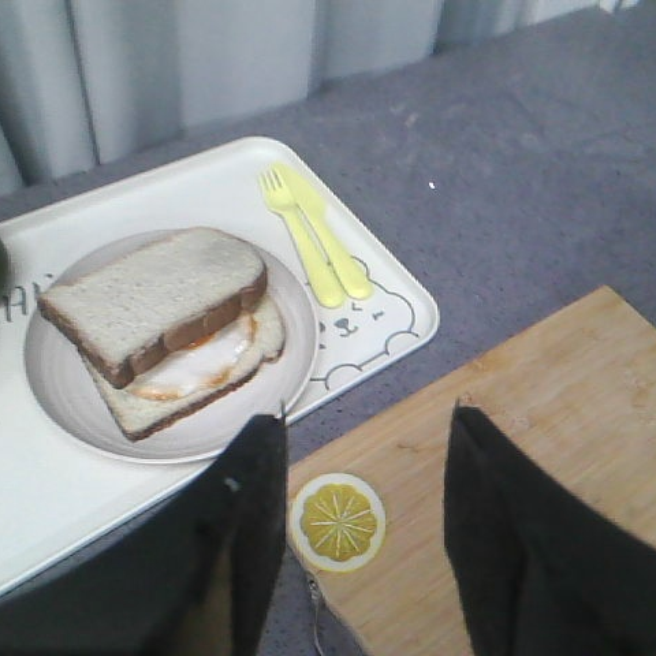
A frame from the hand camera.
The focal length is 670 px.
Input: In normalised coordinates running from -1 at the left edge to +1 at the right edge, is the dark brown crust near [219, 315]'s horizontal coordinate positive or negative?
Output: Negative
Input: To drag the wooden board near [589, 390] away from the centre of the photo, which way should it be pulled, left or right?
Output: Right
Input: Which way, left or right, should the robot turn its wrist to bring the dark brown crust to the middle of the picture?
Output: Left
